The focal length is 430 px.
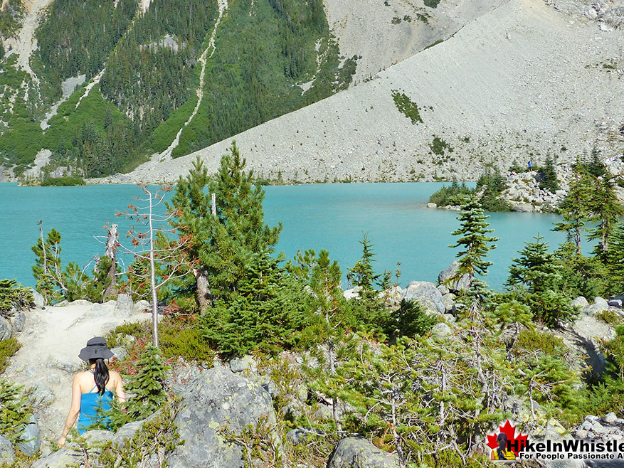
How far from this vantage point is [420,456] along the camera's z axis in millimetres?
5293

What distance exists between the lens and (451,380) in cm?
622

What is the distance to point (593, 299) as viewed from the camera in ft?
62.1

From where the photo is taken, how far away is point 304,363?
10194 millimetres

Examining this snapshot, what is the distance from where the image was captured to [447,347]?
6.86 metres

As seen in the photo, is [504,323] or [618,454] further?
[504,323]

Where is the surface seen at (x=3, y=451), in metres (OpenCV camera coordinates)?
(-5.25, 3.71, 6.79)

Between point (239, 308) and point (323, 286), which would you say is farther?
point (323, 286)

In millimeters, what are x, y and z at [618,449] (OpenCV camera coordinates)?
(4511, 3197, 6835)

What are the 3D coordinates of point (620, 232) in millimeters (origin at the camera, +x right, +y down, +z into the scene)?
(13525, -75, 20361)

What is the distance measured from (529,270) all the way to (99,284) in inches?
777

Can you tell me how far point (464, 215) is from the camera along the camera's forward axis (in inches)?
568

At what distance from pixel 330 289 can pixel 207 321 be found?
14.6 ft

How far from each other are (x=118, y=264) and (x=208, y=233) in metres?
13.7

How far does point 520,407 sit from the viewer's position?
6.30 meters

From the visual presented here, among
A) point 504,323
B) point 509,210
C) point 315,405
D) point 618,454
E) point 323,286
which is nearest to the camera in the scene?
point 618,454

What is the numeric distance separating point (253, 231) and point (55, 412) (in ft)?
27.6

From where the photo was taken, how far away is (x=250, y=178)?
16.1m

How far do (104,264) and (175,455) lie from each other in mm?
18975

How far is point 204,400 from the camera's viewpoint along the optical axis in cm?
608

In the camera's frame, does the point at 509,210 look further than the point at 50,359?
Yes

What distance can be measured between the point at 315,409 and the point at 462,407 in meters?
3.05

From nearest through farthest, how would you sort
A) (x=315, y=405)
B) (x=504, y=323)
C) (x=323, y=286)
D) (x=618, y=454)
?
(x=618, y=454)
(x=315, y=405)
(x=504, y=323)
(x=323, y=286)
